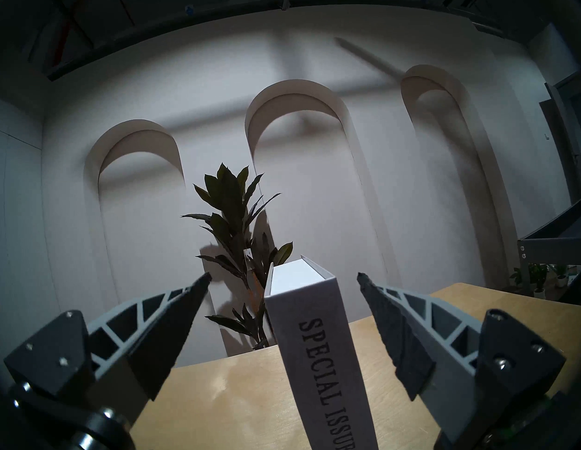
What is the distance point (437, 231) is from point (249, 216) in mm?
1379

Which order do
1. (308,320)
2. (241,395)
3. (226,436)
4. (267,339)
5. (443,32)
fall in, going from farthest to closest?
(443,32) > (267,339) > (241,395) > (226,436) > (308,320)

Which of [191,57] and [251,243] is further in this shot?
[191,57]

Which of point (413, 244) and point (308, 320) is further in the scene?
point (413, 244)

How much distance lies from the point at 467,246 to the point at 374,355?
1.94 m

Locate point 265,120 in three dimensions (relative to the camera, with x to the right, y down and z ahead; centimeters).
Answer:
(-20.1, -85.0, 178.4)

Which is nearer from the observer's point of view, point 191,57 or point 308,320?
point 308,320

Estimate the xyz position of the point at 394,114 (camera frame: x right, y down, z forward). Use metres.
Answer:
(0.820, -0.868, 1.668)

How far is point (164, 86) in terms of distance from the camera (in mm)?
1547

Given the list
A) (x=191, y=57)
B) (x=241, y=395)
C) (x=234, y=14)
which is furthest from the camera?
(x=234, y=14)

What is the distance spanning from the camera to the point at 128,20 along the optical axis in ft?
8.13

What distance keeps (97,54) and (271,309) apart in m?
2.71

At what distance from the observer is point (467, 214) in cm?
185.5

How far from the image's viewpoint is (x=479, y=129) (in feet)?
5.87

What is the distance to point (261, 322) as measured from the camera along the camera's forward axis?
1.27m

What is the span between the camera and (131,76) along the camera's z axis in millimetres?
1531

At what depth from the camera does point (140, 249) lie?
1607 mm

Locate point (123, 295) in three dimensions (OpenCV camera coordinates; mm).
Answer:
(-1276, 543, 1568)

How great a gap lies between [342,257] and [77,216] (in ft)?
6.60

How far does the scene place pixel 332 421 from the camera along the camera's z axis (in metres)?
0.12

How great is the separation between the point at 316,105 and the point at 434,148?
3.685ft

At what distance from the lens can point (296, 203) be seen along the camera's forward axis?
175.0cm

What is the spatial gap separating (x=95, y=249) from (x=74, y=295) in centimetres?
37.3
